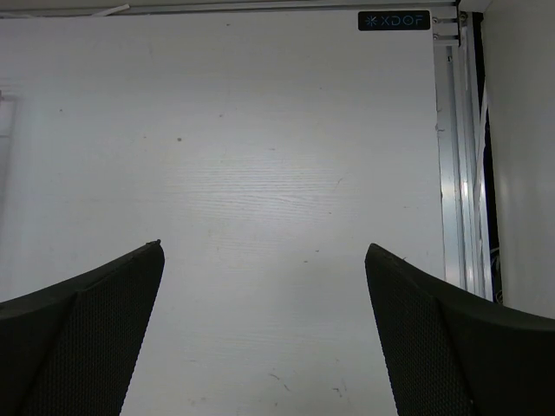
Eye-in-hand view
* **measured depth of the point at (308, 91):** 0.52 m.
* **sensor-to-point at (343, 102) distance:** 0.51 m.
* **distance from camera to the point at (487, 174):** 0.52 m.
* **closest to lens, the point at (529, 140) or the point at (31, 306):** The point at (31, 306).
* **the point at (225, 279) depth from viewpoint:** 0.49 m.
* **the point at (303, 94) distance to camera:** 0.52 m.
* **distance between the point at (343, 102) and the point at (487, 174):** 0.25 m.
